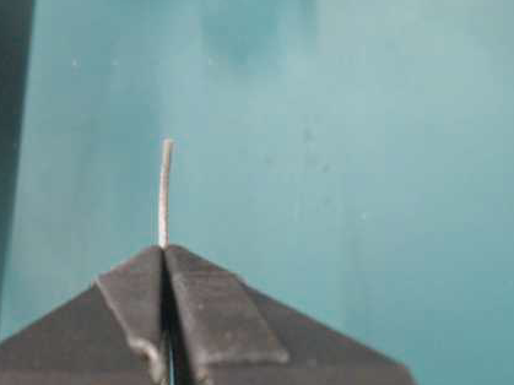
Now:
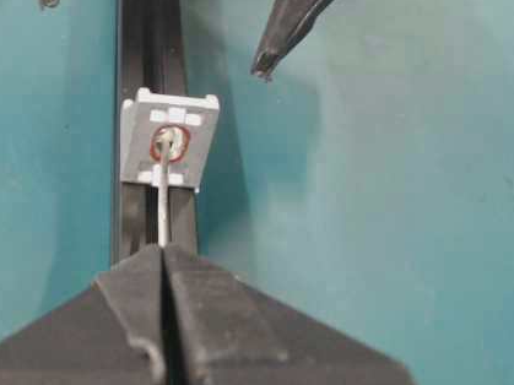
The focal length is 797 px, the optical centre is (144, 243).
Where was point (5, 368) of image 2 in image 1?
on the gripper
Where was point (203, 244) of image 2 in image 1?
out of view
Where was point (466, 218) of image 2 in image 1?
[241, 187]
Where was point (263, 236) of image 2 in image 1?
[20, 229]
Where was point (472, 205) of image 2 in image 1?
[253, 169]
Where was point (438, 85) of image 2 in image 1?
[263, 15]
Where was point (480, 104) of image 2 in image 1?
[306, 35]
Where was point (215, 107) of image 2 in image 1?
out of view
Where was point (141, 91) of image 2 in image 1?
out of view
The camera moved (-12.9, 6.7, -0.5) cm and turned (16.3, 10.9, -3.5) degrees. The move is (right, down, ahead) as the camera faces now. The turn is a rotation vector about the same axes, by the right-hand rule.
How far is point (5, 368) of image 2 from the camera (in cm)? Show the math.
In image 1: it moves with the camera, so can't triangulate
Estimated depth ≈ 8.1 cm
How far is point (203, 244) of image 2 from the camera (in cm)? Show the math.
In image 1: out of view, so can't triangulate
Estimated depth ≈ 24.1 cm
